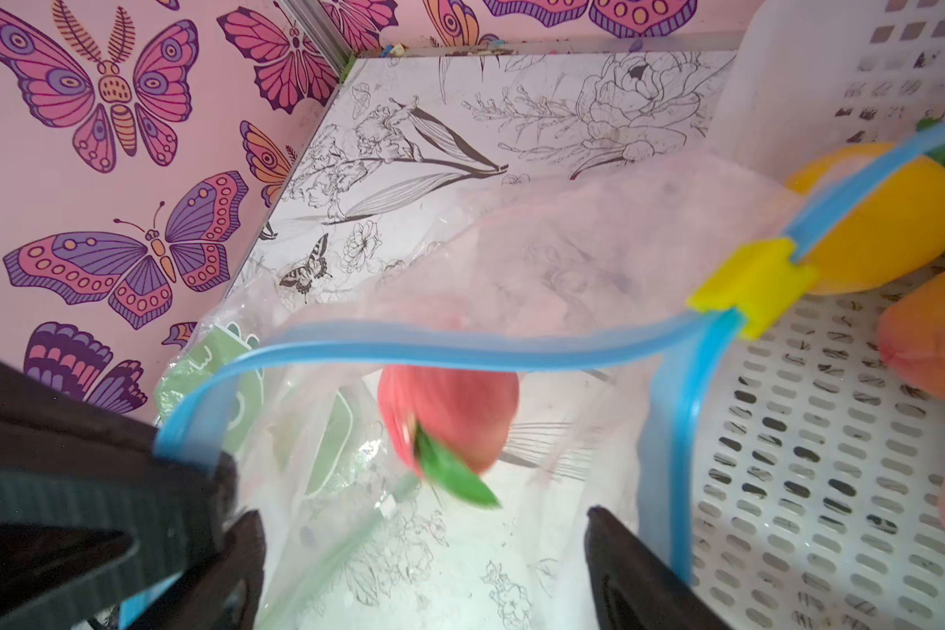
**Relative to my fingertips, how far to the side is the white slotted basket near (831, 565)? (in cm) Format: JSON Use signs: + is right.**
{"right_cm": 20.9}

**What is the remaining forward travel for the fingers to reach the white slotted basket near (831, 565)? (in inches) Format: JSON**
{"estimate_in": 2.3}

